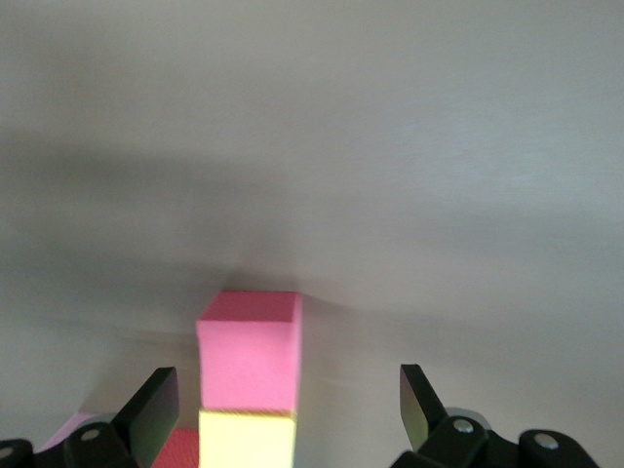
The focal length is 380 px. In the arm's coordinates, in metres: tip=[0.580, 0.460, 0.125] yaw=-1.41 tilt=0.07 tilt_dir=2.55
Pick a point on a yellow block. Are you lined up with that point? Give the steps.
Yellow block: at (246, 440)
Where the gripper would land: (305, 288)
Gap right in the image ≈ -0.035 m
Gap up in the image ≈ -0.081 m
Image right, in the arm's axes = (cos(yaw), sin(yaw)) = (cos(-1.41), sin(-1.41)) = (0.160, -0.987)
Image up, in the arm's axes = (-sin(yaw), cos(yaw)) = (0.987, 0.160)
Move = gap right · image right + gap up · image up = -0.035 · (0.160, -0.987) + (-0.081) · (0.987, 0.160) = (-0.086, 0.022) m
New position = tip + move = (0.580, 0.460) + (-0.086, 0.022) = (0.494, 0.482) m
Length of the move = √((-0.086)² + 0.022²) = 0.089 m
Lined up (within 0.02 m)? 0.089 ≥ 0.02, so no
